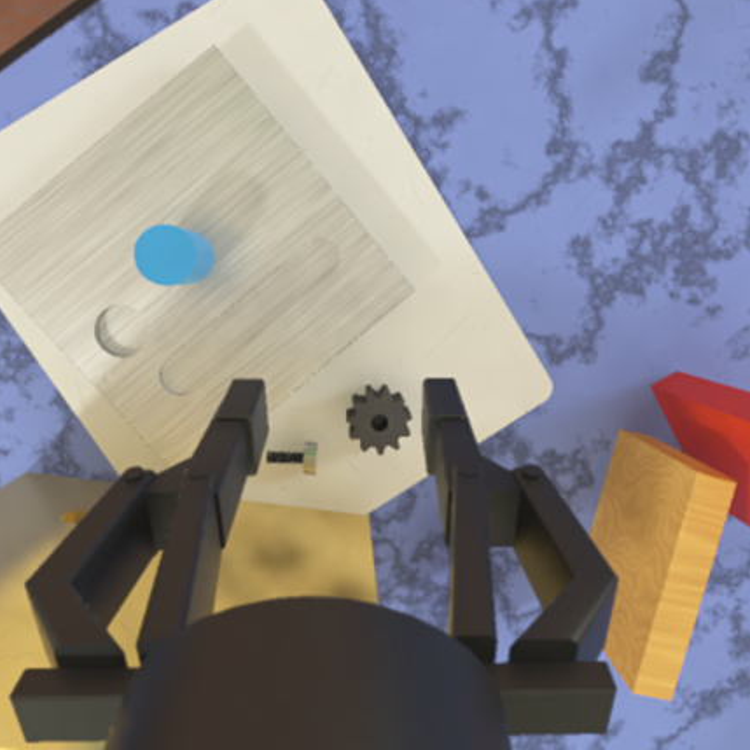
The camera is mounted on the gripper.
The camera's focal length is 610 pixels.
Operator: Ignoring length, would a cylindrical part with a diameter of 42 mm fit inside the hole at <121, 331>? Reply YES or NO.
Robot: NO
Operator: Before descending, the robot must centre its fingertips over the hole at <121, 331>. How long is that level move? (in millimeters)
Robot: 121 mm
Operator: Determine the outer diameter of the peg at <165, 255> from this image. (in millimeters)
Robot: 29 mm
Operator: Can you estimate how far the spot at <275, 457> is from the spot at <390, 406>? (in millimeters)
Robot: 75 mm
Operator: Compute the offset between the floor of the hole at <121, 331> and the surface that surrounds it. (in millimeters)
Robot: 7 mm
